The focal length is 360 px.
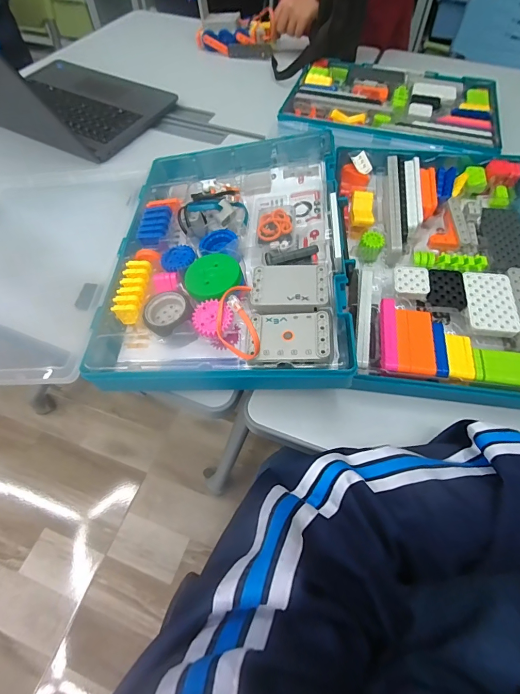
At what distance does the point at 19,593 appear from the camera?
2.611 feet

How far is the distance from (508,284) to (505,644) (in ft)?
1.243

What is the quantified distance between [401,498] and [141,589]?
791 mm

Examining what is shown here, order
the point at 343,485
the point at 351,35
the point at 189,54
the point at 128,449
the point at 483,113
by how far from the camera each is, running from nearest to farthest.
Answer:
the point at 343,485, the point at 483,113, the point at 351,35, the point at 189,54, the point at 128,449

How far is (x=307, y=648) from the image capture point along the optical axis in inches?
6.67

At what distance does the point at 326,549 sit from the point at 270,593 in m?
0.051

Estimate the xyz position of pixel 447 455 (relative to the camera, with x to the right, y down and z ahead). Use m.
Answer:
(0.168, 0.097, 0.326)

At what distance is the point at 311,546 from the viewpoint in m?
0.205

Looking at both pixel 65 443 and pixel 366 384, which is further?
pixel 65 443

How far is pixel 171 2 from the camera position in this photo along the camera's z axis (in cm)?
107.7

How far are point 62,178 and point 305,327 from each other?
485mm

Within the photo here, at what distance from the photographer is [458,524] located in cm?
27.1

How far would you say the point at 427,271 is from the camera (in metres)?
0.411

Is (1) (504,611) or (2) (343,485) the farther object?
(1) (504,611)

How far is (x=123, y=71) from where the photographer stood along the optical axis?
783mm

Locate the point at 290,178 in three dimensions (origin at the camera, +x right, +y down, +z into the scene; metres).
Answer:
(0.042, -0.232, 0.501)

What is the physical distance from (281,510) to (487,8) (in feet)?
5.177

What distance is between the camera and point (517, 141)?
780 mm

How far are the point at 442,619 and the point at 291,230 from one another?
460mm

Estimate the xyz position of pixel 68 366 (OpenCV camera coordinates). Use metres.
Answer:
(-0.192, 0.020, 0.365)

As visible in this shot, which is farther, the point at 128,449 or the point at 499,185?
the point at 128,449

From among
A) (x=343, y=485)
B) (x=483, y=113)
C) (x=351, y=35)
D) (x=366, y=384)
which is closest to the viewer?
(x=343, y=485)

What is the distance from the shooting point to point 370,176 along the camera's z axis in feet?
1.624
